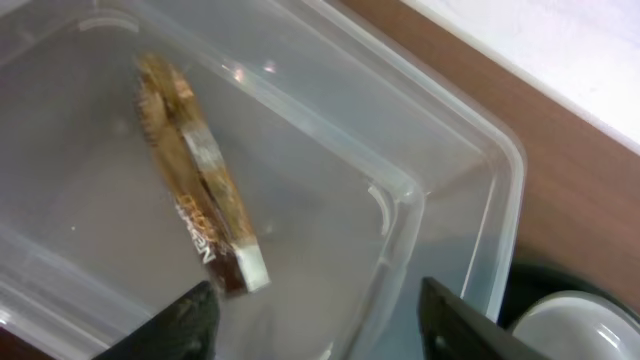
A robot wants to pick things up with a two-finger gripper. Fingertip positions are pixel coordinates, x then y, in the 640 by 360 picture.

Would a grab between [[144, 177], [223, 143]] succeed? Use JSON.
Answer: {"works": true}

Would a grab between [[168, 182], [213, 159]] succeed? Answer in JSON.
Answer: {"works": false, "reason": "too_narrow"}

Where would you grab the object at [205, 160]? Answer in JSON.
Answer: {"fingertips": [[147, 192], [235, 164]]}

